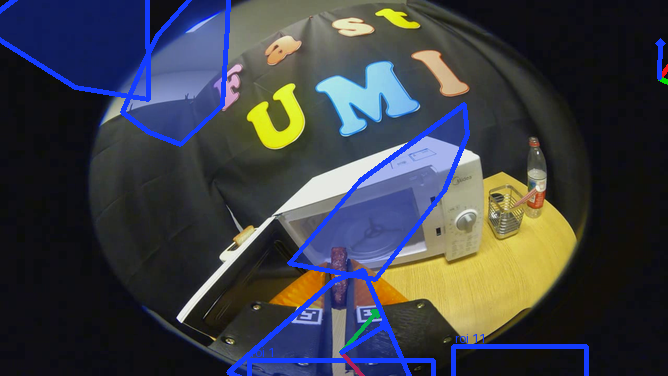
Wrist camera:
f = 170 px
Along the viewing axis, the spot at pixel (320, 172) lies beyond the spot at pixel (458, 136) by 9.6 in.
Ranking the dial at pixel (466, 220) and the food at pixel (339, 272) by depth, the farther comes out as the dial.
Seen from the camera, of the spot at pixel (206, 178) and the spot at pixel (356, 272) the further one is the spot at pixel (206, 178).
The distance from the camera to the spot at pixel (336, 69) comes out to 20.9 in.
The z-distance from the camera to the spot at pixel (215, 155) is 31.2 in.
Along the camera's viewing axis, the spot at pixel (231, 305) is 5.6 in out.
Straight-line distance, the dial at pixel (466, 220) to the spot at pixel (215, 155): 44.6 in.
